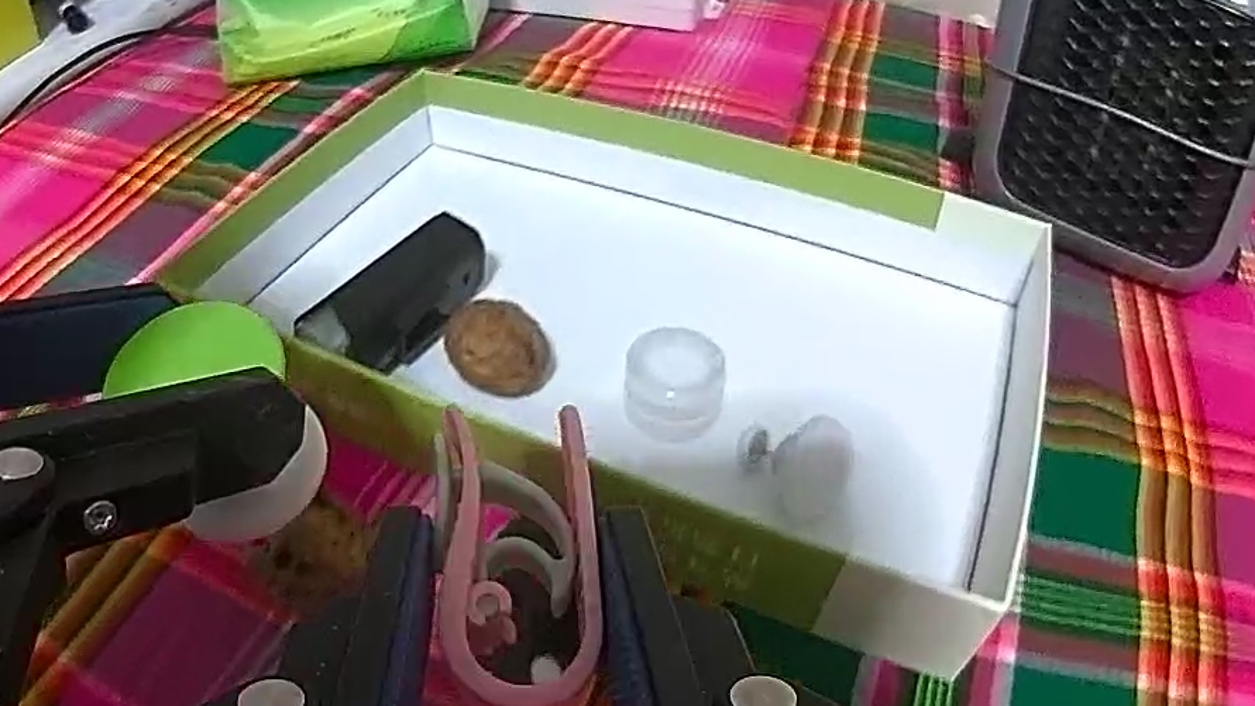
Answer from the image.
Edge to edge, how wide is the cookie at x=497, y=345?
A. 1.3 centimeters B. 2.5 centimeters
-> B
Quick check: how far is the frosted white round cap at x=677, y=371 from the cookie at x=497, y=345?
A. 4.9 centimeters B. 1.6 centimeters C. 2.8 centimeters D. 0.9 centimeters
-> A
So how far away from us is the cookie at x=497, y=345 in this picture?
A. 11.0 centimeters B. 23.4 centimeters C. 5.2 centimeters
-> B
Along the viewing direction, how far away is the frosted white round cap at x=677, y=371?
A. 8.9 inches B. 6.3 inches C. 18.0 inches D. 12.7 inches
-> A
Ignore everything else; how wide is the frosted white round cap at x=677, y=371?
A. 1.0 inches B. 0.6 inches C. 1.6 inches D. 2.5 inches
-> A
